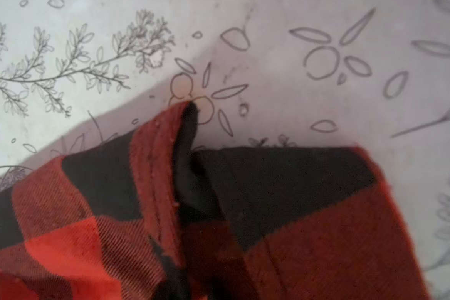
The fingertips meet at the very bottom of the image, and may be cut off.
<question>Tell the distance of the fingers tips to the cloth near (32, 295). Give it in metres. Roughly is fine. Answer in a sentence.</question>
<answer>The gap from the gripper tips to the cloth near (32, 295) is around 0.10 m.</answer>
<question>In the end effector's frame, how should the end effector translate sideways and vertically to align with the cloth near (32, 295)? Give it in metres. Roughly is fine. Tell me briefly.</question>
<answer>Move 0.08 m to the left and 0.04 m down.</answer>
